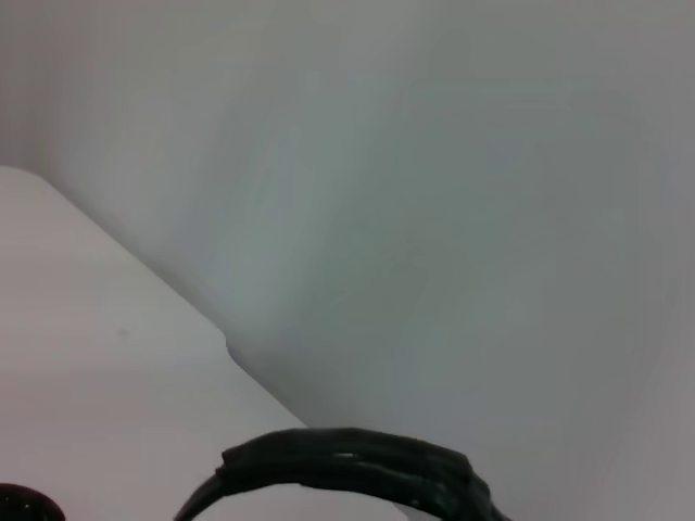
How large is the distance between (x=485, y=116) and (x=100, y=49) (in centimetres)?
51.4

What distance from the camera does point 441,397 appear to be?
0.45m

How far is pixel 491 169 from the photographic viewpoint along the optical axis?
17.04 inches

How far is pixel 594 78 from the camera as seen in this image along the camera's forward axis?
1.293 ft

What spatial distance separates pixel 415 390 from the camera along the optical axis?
46.3 cm

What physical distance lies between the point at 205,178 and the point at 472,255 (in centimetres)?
29.7

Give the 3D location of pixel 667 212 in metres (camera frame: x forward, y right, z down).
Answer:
(0.364, 0.171, -0.027)

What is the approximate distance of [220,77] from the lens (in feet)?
2.02

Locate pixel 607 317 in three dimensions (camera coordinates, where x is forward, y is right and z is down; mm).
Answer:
(382, 146, 32)

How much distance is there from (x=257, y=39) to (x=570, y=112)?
11.94 inches

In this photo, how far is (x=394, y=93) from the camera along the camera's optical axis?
1.598 feet

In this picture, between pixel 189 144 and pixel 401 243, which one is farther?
pixel 189 144

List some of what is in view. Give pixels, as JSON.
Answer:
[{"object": "handle", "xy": [348, 460]}]

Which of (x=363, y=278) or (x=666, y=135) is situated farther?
(x=363, y=278)

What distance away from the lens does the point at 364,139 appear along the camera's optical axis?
1.650 ft

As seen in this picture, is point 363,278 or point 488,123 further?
point 363,278

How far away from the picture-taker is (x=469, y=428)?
43.5cm

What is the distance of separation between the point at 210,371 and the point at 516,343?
23.6 cm
